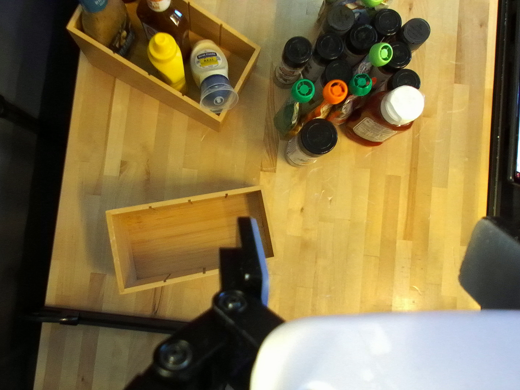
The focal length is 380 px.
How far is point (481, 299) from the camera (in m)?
0.14
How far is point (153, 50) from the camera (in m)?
0.55
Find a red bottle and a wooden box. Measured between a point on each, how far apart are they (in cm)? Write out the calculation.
Red bottle: at (384, 118), depth ≈ 56.4 cm
Wooden box: at (169, 234), depth ≈ 67.0 cm
Offset in the image plane ≈ 37.5 cm
Depth offset = 67.0 − 56.4 = 10.6 cm
Straight-line distance = √(offset in the image plane² + depth offset²) = √(37.5² + 10.6²) = 39.0 cm
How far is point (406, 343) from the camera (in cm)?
7.4
